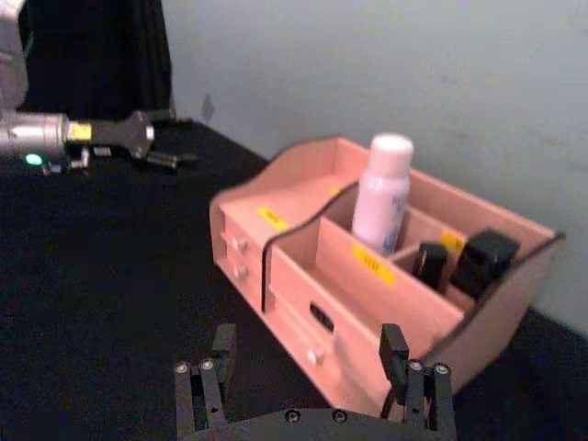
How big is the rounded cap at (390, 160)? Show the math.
Physical size ~ 3.6 cm
Edges: (388, 176), (394, 134)
Size in the image = sqrt((394 - 388)**2 + (176 - 134)**2) = 42 px
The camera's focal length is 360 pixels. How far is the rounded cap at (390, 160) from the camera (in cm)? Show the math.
Distance from the camera = focal length * physical size / size in the image = 360 * 3.6 / 42 = 30.9 cm
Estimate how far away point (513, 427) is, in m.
0.288
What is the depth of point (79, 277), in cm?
41.2
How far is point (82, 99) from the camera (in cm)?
90.0
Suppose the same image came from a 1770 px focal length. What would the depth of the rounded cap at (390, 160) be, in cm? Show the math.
Distance from the camera = focal length * physical size / size in the image = 1770 * 3.6 / 42 = 151.7 cm
